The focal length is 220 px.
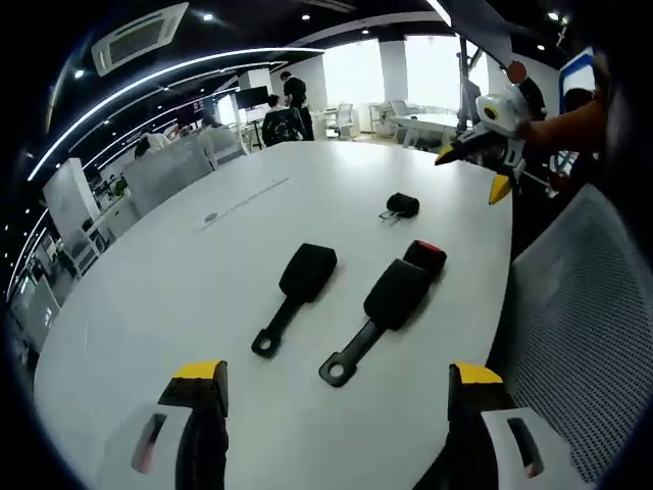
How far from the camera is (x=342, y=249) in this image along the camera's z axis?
31.3cm

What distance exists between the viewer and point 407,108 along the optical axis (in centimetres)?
221.6

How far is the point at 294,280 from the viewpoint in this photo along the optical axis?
0.250 m

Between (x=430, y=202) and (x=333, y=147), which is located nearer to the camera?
(x=430, y=202)

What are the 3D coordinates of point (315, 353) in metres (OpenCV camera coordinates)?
(-0.022, 0.095, 0.204)

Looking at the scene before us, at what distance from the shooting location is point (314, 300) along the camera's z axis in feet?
0.829

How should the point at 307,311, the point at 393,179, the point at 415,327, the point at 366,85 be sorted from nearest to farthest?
the point at 415,327
the point at 307,311
the point at 393,179
the point at 366,85

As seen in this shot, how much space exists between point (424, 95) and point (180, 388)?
14.637ft

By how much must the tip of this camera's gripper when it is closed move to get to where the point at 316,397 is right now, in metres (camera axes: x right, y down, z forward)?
(-0.023, 0.069, 0.054)

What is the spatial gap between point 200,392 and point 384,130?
4.369m

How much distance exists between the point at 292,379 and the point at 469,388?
0.543 ft

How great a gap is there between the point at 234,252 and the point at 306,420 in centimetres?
28.3

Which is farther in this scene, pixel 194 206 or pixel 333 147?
pixel 333 147

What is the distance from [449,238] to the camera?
1.016ft

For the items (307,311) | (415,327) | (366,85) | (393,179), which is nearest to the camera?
(415,327)

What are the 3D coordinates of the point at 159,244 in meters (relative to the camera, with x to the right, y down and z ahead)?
(-0.445, -0.038, 0.403)

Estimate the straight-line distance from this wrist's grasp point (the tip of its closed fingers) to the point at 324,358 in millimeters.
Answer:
93

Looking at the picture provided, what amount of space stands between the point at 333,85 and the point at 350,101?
580 millimetres

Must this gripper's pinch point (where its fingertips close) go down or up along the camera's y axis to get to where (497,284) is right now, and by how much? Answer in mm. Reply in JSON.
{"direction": "up", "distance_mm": 25}

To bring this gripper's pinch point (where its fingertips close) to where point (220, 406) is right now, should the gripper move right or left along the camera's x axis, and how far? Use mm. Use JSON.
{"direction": "left", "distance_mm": 51}

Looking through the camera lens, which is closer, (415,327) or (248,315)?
(415,327)

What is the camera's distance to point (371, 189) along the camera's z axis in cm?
45.0

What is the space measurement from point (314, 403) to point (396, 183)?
18.08 inches

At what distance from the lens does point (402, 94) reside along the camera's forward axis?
302.3 cm

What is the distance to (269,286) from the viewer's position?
275 mm

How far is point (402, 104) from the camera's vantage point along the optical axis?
216.8 cm

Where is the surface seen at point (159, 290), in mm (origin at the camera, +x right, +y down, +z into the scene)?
(-319, 55, 287)
